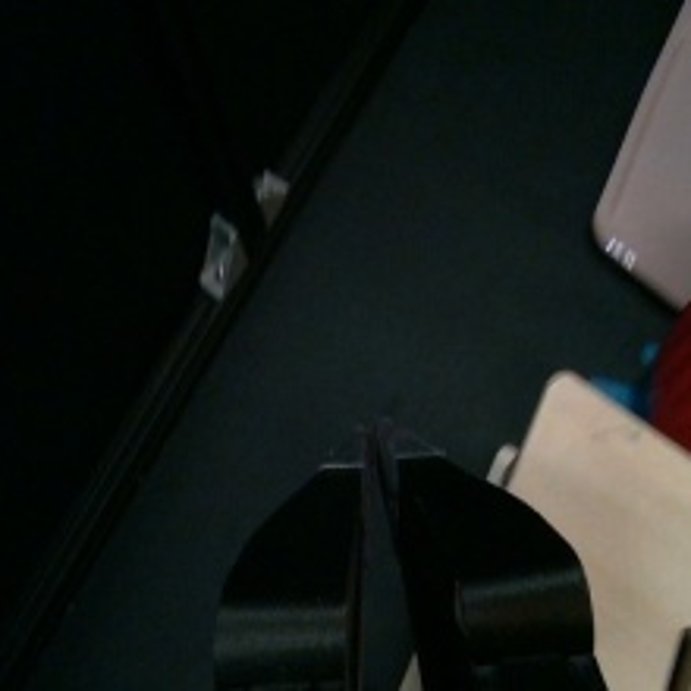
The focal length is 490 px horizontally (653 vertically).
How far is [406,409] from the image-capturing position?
0.313m

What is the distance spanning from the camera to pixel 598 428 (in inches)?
7.66

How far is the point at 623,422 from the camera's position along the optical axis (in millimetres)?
194

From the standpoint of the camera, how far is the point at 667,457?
0.189 meters

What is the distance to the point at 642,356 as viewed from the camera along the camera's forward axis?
0.303 metres

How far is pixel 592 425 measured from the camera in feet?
0.640
